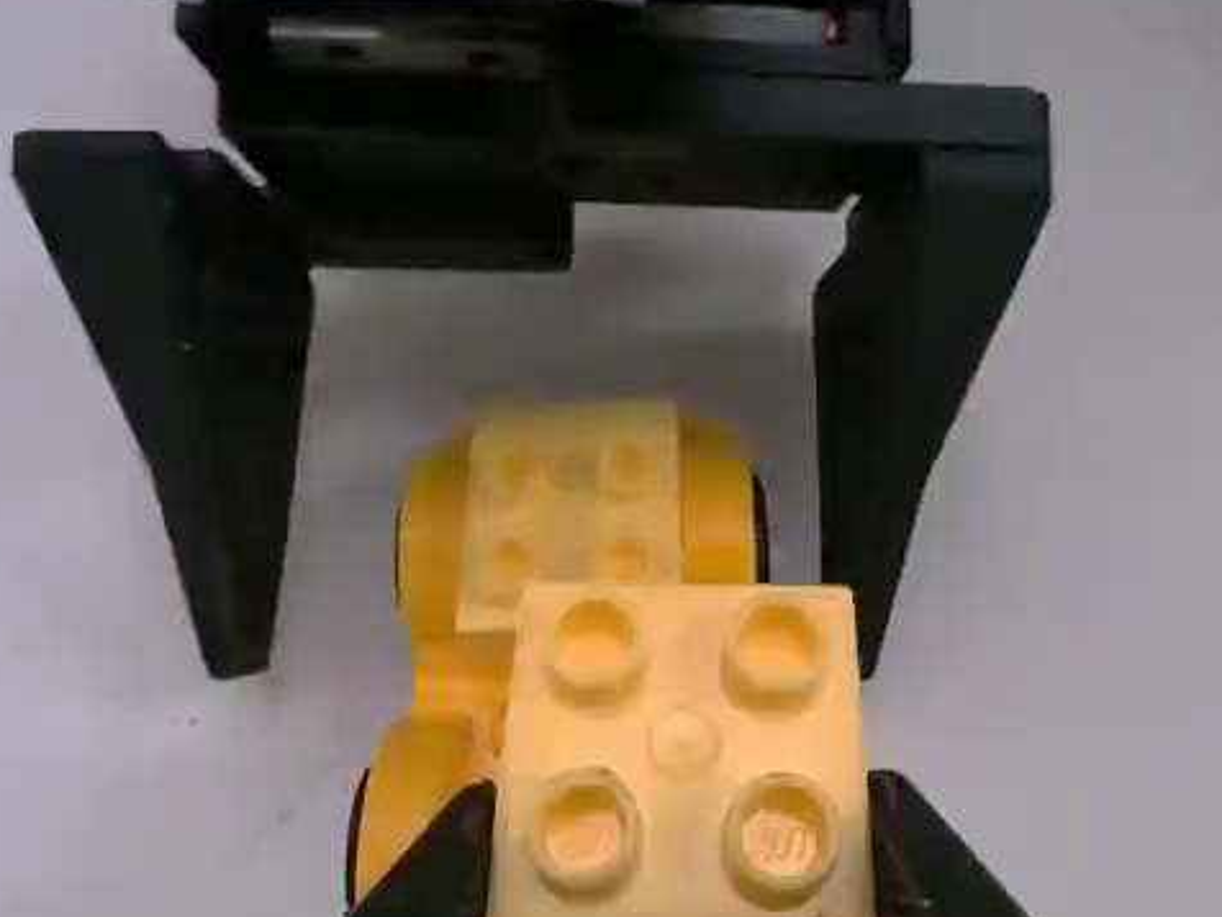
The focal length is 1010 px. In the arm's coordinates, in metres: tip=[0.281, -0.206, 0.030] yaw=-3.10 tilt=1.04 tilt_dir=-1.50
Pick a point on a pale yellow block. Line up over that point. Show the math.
Pale yellow block: pixel (684, 743)
Going straight down, the gripper lands at: (684, 833)
Offset right in the picture ≈ 0.001 m
Offset up in the picture ≈ 0.005 m
Picture right, in the arm's axes = (cos(yaw), sin(yaw)) = (cos(-3.10), sin(-3.10)) = (-0.999, -0.042)
Picture up, in the arm's axes = (-sin(yaw), cos(yaw)) = (0.042, -0.999)
Move = offset right × picture right + offset up × picture up = 0.001 × (-0.999, -0.042) + 0.005 × (0.042, -0.999) = (-0.001, -0.005) m
Target = tip + move = (0.281, -0.206) + (-0.001, -0.005) = (0.280, -0.211) m
Length of the move = √((-0.001)² + (-0.005)²) = 0.005 m
Lined up already (within 0.02 m)? 0.005 < 0.02, so yes
